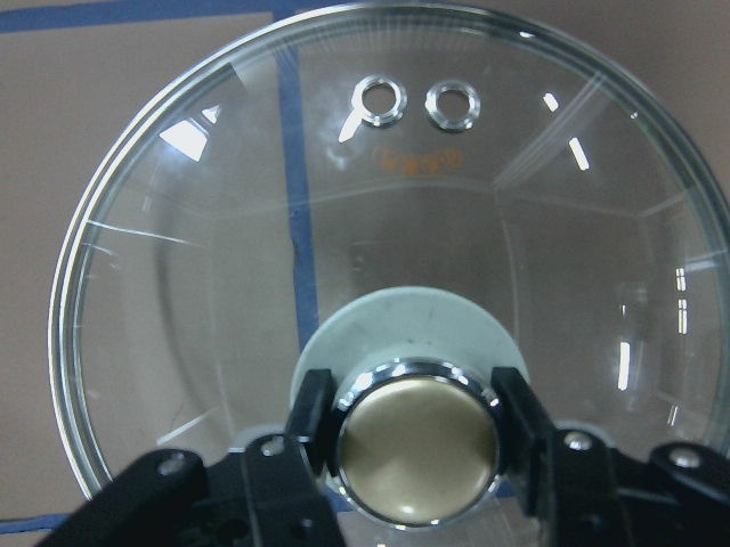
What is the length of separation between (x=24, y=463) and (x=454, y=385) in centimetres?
24.2

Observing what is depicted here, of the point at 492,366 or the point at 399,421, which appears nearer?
the point at 399,421

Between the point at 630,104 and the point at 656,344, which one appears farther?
the point at 656,344

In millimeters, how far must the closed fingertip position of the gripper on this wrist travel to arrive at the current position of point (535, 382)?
118

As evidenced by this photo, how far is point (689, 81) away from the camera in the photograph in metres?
0.244

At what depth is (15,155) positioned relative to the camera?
240 millimetres

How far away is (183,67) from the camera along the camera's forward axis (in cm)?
23.7

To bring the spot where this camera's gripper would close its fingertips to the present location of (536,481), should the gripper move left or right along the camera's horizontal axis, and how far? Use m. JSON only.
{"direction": "right", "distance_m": 0.023}

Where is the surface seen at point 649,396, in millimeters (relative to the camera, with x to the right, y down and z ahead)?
(125, 56, 241)

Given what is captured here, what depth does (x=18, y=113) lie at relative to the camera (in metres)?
0.238

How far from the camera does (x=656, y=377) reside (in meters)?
0.239

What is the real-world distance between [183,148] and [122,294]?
2.91 inches

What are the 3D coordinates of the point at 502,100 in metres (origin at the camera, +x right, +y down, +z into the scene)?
(0.056, -0.075, 0.234)

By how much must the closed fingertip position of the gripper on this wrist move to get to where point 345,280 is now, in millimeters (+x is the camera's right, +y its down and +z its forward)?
(-25, -34, 92)

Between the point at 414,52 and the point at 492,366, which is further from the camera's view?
the point at 414,52

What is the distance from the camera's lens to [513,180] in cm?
24.5

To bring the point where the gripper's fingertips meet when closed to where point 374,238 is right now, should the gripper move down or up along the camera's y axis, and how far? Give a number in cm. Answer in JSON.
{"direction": "up", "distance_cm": 5.4}

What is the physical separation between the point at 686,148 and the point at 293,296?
0.559ft

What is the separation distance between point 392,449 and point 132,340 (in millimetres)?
172

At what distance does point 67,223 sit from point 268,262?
0.093 m

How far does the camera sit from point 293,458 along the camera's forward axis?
4.14 inches

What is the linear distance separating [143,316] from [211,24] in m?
0.137

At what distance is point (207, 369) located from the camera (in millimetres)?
257

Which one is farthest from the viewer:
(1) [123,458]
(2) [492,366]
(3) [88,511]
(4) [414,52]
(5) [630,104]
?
(1) [123,458]

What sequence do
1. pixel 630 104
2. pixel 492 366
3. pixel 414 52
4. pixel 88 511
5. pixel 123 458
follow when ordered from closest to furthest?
1. pixel 88 511
2. pixel 492 366
3. pixel 630 104
4. pixel 414 52
5. pixel 123 458

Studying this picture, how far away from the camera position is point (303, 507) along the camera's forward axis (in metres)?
0.084

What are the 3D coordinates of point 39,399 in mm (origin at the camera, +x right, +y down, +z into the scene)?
(-162, 62, 256)
